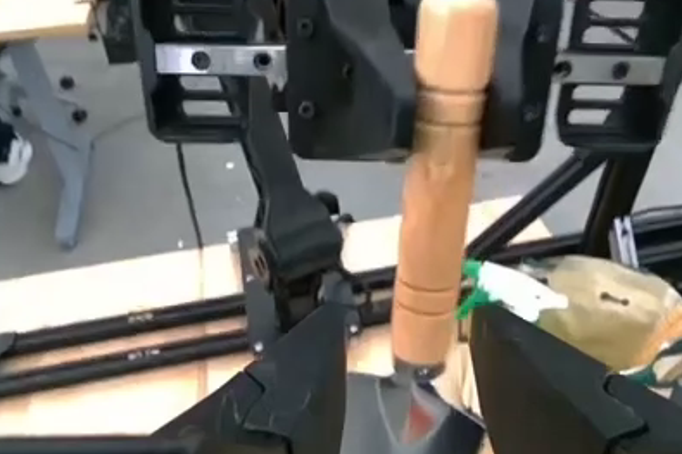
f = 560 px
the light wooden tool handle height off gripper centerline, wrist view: 5.9 centimetres up
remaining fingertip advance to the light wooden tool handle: 2.1 centimetres
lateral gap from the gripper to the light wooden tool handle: 0.9 centimetres right
